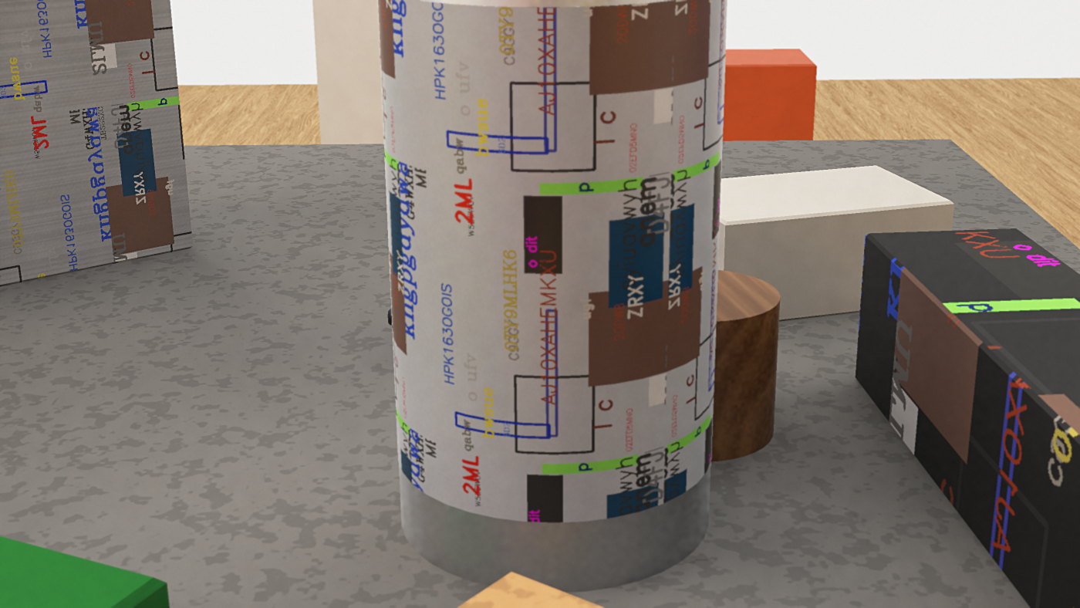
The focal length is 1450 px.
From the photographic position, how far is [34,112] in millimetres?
440

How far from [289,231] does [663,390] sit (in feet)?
0.856

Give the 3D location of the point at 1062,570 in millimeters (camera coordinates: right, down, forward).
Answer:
(91, 47, 253)

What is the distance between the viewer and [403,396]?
0.283 meters

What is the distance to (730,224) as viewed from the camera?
1.307 ft

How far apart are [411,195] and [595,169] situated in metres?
0.036

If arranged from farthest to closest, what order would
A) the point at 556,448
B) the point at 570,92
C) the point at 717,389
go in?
the point at 717,389
the point at 556,448
the point at 570,92

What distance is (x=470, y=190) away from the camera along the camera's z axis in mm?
252

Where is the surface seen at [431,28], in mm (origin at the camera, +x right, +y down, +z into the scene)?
(-18, -47, 247)

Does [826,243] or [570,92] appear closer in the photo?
[570,92]

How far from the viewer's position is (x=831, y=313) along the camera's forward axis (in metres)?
0.417

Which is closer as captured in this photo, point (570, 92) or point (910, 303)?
point (570, 92)

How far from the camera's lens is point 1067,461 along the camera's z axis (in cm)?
24.9

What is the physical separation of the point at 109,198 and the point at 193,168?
0.127 m

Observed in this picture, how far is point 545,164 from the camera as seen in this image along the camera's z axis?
24.7 centimetres

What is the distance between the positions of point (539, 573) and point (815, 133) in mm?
3978

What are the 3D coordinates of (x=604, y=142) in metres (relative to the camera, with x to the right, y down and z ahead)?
(0.011, -0.028, 0.247)

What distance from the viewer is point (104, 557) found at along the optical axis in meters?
0.289

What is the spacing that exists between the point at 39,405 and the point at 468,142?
0.549 ft

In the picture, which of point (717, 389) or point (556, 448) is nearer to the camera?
point (556, 448)

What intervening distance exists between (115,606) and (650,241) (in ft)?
0.355

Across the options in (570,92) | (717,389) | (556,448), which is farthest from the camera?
(717,389)

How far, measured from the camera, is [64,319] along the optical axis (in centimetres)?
42.1
